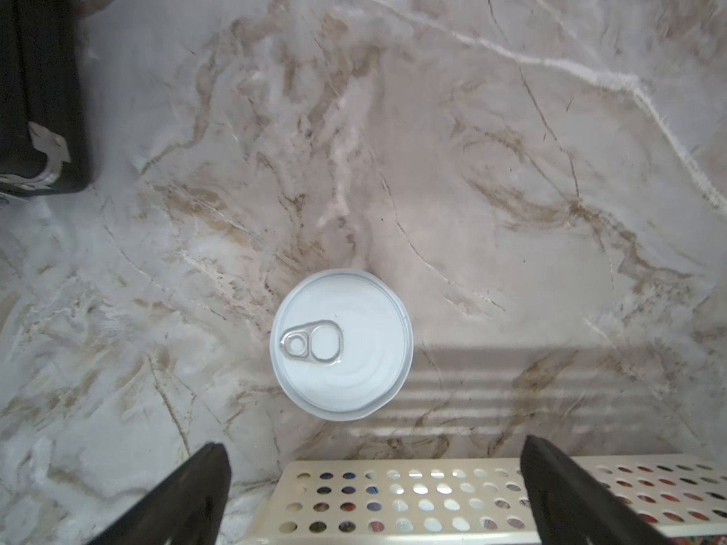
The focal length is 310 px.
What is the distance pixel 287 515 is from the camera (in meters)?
0.154

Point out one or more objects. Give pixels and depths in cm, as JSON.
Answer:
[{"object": "black briefcase", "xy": [10, 94], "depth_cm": 16.9}]

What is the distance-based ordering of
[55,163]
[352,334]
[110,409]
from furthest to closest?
[110,409]
[55,163]
[352,334]

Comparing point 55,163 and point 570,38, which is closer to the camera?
point 55,163

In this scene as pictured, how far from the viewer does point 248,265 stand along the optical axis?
221mm

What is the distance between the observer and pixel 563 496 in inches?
2.75

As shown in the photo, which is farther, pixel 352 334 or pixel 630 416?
pixel 630 416

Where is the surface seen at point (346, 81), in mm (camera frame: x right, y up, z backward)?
(-12, 128, -225)

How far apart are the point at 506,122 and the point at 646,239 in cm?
13.6

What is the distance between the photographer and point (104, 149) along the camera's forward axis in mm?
220

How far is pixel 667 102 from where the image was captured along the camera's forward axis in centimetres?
22.9

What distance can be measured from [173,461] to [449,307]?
0.723ft

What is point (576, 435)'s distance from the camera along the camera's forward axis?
0.728 ft

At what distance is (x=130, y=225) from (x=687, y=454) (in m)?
0.444

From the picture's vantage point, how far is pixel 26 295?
21.7cm

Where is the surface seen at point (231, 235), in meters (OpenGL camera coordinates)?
(-0.092, 0.024, -0.221)

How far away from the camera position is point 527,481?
87 millimetres

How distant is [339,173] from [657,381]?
0.284 m
